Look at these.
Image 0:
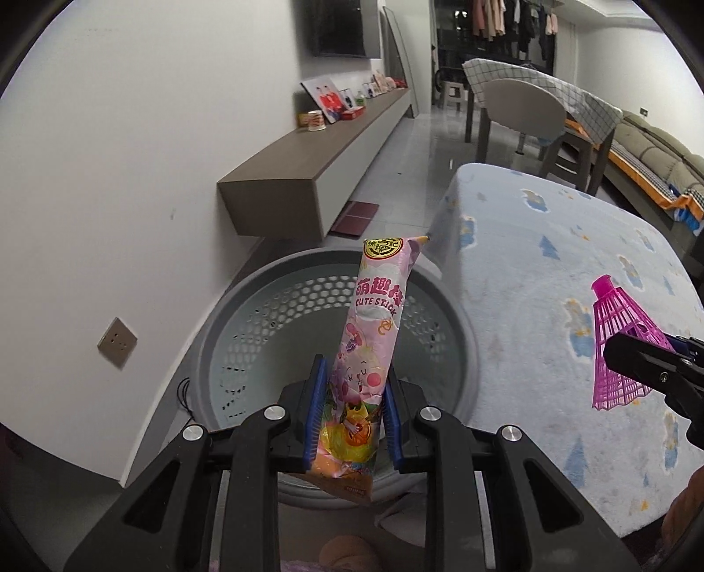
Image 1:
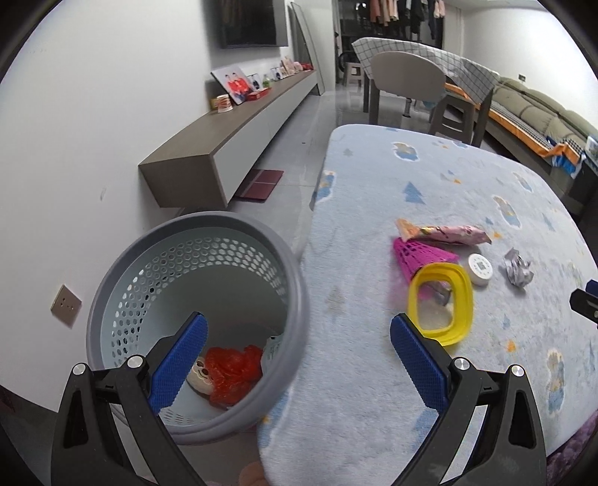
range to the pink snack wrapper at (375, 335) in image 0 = 0.105 m
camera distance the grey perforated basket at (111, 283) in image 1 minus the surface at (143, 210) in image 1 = -0.458 m
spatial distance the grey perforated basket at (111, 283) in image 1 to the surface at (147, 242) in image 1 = 0.078 m
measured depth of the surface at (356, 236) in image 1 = 0.259 m
